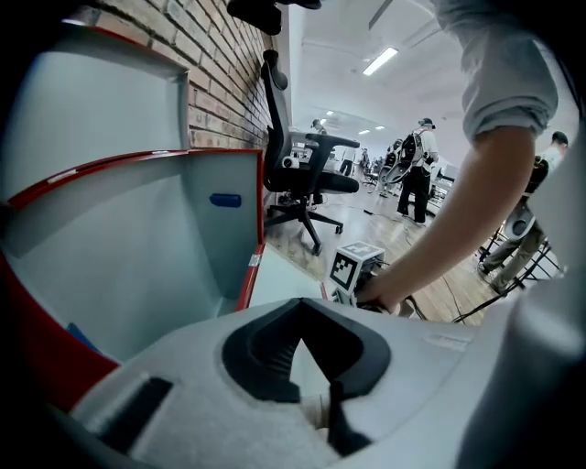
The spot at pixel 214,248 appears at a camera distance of 36.0 cm.
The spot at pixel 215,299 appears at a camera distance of 42.6 cm.
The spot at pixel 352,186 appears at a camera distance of 68.5 cm.
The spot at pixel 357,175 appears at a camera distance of 466.8 cm.
